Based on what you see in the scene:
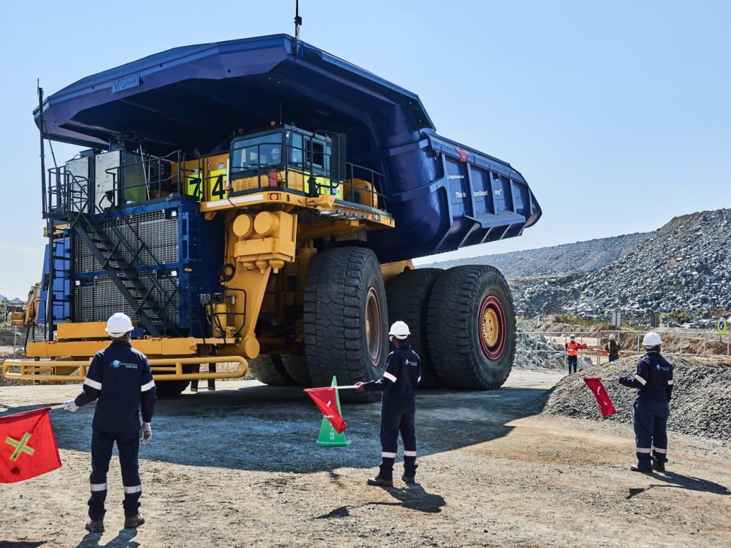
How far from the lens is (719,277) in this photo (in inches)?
2165

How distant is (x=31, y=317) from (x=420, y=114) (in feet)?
24.2

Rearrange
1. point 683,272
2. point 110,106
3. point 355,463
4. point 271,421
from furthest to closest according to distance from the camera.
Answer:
point 683,272, point 110,106, point 271,421, point 355,463

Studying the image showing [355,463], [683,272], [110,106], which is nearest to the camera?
[355,463]

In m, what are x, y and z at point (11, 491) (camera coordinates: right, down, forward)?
(-2.72, 1.68, 5.65)

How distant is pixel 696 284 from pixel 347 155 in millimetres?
48758

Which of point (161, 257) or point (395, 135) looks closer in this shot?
point (161, 257)

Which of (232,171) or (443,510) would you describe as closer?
(443,510)

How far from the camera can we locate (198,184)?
1054 centimetres

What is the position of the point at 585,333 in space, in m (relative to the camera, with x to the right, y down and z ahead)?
(12.61, 3.43, 43.04)

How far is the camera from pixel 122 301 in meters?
10.4

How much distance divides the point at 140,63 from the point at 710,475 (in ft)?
28.6

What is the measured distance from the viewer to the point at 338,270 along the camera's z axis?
1023 cm

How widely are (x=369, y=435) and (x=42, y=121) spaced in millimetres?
6682

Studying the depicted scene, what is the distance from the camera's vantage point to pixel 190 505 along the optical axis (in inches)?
214

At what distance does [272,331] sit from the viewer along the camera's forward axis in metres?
11.5

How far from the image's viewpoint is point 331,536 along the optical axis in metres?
4.76

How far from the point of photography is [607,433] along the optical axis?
9.72 m

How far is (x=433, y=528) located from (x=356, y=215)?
6.49 meters

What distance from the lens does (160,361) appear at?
8952mm

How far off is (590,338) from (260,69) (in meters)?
36.9

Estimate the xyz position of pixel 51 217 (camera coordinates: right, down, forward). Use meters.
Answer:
(-4.57, -0.83, 10.72)

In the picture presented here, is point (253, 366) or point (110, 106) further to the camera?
point (253, 366)
